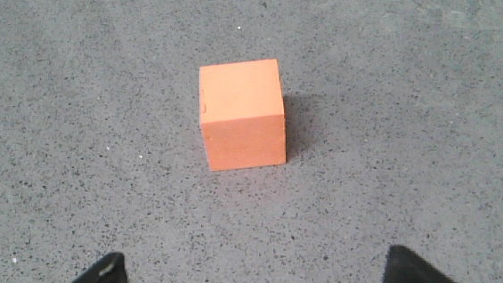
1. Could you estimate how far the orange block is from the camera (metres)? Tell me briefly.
Roughly 0.309 metres.
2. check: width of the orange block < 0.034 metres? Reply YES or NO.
NO
